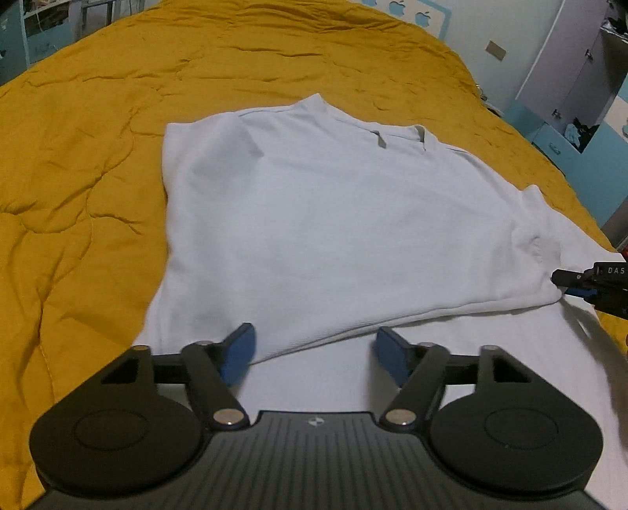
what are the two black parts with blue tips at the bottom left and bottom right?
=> They're the jaws of the gripper the camera is mounted on.
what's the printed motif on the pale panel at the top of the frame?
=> blue apples
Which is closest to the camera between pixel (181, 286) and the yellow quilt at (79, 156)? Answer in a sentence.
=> The closer one is pixel (181, 286).
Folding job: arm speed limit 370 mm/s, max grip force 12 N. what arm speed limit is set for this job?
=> The arm speed limit is 370 mm/s.
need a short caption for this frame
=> White garment on a mustard-yellow quilt
